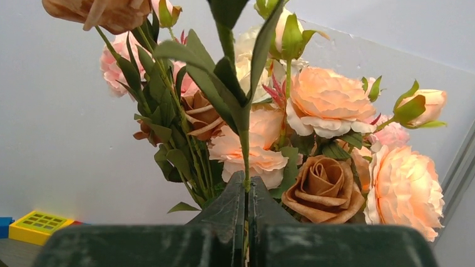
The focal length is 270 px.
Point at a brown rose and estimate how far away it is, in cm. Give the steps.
Position in the image: (323, 196)
Edge pixels: (299, 171), (358, 211)
Apparent size = √((358 - 299)² + (211 - 171)²) = 71 px
Real size ≈ 4.3 cm
Distance = focal length · real size / apparent size = 270 · 4.3 / 71 = 16.4 cm
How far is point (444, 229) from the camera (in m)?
0.551
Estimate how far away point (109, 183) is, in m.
0.597
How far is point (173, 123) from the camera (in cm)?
21.3
